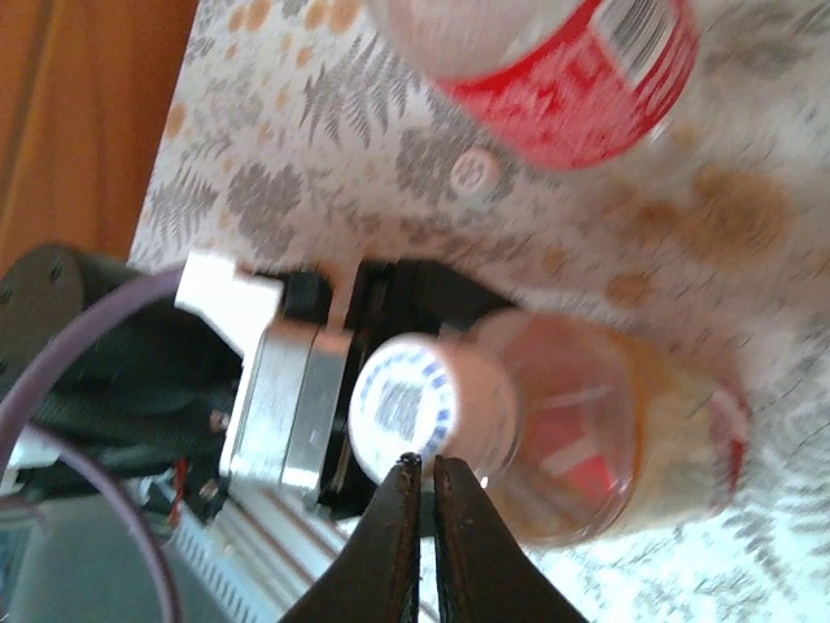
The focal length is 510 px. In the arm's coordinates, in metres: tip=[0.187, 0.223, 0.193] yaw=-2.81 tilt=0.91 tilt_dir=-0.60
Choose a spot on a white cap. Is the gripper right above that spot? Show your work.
White cap: at (428, 396)
Where the gripper would land: (502, 473)
Offset right in the picture ≈ 0.001 m
Offset up in the picture ≈ 0.016 m
Picture right, in the arm's axes = (cos(yaw), sin(yaw)) = (cos(-2.81), sin(-2.81)) = (-0.946, -0.326)
Picture up, in the arm's axes = (-sin(yaw), cos(yaw)) = (0.326, -0.946)
Move = offset right × picture right + offset up × picture up = 0.001 × (-0.946, -0.326) + 0.016 × (0.326, -0.946) = (0.004, -0.015) m
Target = tip + move = (0.187, 0.223) + (0.004, -0.015) = (0.191, 0.208) m
Distance to move = √(0.004² + (-0.015)²) = 0.016 m
Lined up (within 0.02 m)? 0.016 < 0.02, so yes
